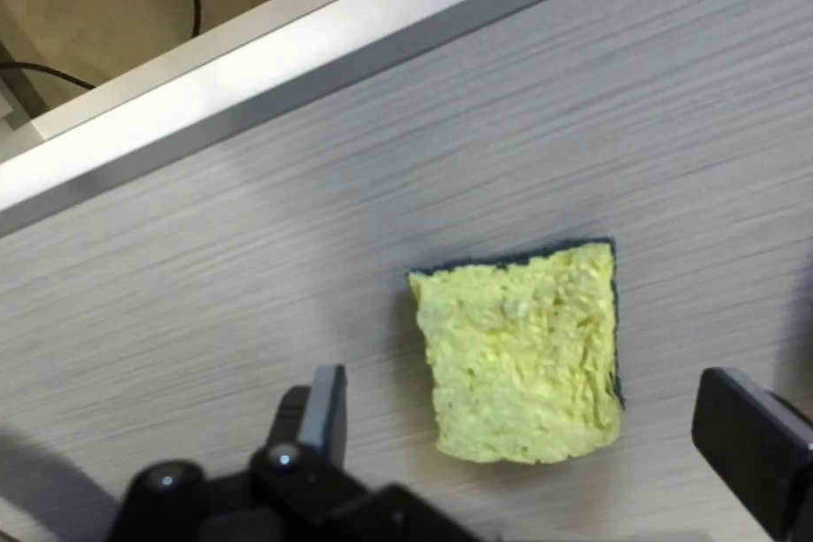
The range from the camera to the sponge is 0.164 metres.
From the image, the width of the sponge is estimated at 0.048 metres.
